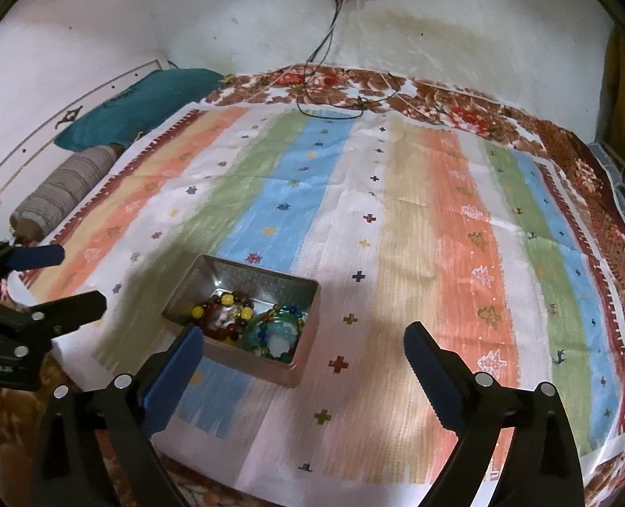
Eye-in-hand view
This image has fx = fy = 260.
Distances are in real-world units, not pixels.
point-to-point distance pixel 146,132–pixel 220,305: 732 mm.
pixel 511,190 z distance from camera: 458 mm.
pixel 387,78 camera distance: 764 mm.
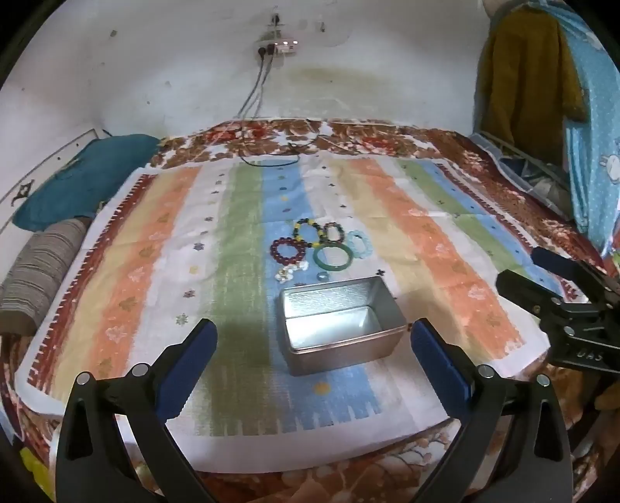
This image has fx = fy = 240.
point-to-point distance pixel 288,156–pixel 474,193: 726 mm.
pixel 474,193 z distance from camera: 753 mm.
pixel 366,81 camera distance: 888 mm.
